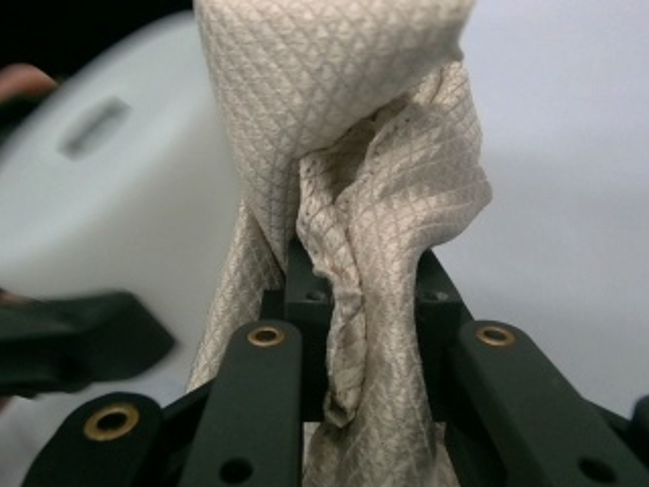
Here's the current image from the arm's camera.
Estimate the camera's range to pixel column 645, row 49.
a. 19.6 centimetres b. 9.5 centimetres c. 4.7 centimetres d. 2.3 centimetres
a.
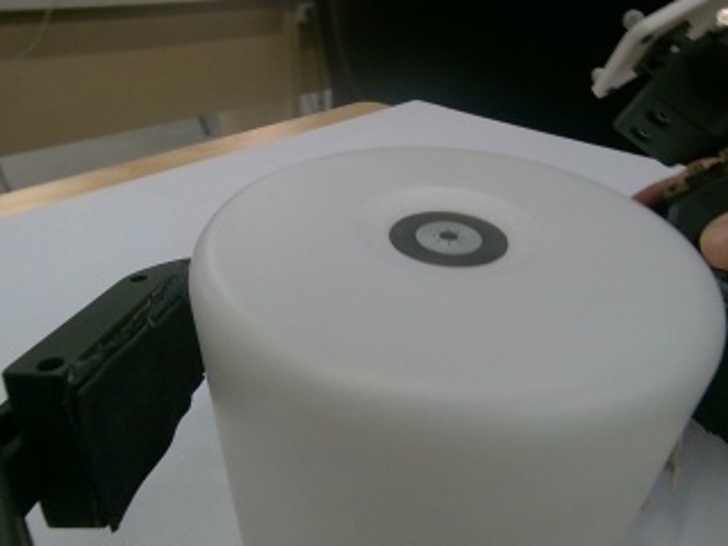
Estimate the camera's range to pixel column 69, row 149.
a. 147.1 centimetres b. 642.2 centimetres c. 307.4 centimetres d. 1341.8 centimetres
a.
